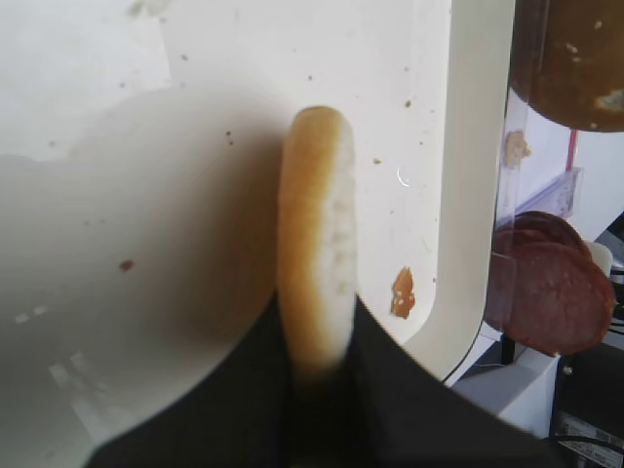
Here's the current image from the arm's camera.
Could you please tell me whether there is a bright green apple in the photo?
No, there isn't one.

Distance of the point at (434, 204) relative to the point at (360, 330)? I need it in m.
0.154

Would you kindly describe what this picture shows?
A close-up view shows a golden-brown, bread-like piece above a white tray scattered with crumbs, with some round reddish slices off to the right.

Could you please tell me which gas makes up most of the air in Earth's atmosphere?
Nitrogen makes up most of Earth's air.

